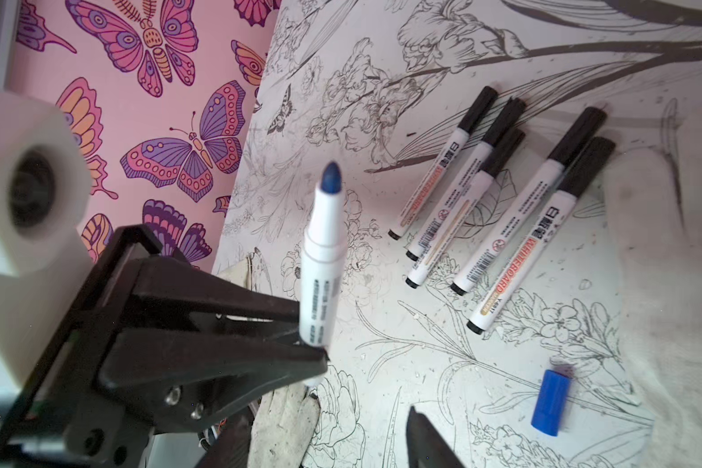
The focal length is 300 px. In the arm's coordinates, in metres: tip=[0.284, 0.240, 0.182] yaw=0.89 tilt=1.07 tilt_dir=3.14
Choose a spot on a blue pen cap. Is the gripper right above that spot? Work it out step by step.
Blue pen cap: pixel (554, 383)
Where the gripper would land: (521, 396)
Error right in the image ≈ 0.023 m
Error up in the image ≈ 0.008 m
Image right, in the arm's axes = (cos(yaw), sin(yaw)) = (cos(0.89), sin(0.89)) = (0.629, 0.777)
Image up, in the arm's axes = (-sin(yaw), cos(yaw)) = (-0.777, 0.629)
Move = error right · image right + error up · image up = 0.023 · (0.629, 0.777) + 0.008 · (-0.777, 0.629) = (0.008, 0.023) m
New position = tip + move = (0.284, 0.240) + (0.008, 0.023) = (0.292, 0.263) m
Length of the move = √(0.008² + 0.023²) = 0.024 m
Lined up (within 0.02 m)? 0.024 ≥ 0.02, so no
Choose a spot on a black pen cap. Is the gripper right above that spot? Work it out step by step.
Black pen cap: pixel (489, 93)
Where the gripper would land: (521, 396)
Error right in the image ≈ 0.016 m, after correcting for the viewing angle (in raw pixels, the point is left of the landing spot)
Error up in the image ≈ 0.210 m
Image right, in the arm's axes = (cos(yaw), sin(yaw)) = (cos(0.89), sin(0.89)) = (0.629, 0.777)
Image up, in the arm's axes = (-sin(yaw), cos(yaw)) = (-0.777, 0.629)
Move = error right · image right + error up · image up = 0.016 · (0.629, 0.777) + 0.210 · (-0.777, 0.629) = (-0.153, 0.145) m
New position = tip + move = (0.284, 0.240) + (-0.153, 0.145) = (0.131, 0.385) m
Length of the move = √((-0.153)² + 0.145²) = 0.211 m
Lined up (within 0.02 m)? 0.211 ≥ 0.02, so no
